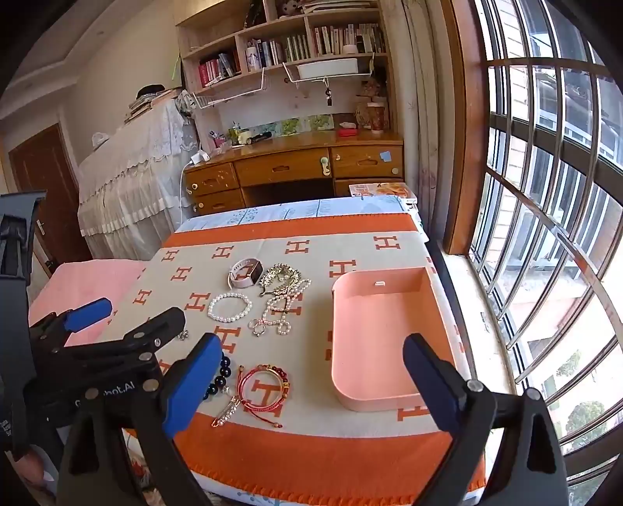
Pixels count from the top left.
| the surface at (145, 143) vs the surface at (504, 268) nearer camera | the surface at (504, 268) |
| measured depth of the surface at (248, 134) | 1354 millimeters |
| Euclidean distance the surface at (174, 174) to the surface at (404, 134) | 1286 millimeters |
| the surface at (174, 174) vs the surface at (296, 147) closest | the surface at (296, 147) |
| the surface at (404, 134) observed depth | 860 millimeters |
| estimated depth of the surface at (429, 360) | 83 millimeters |
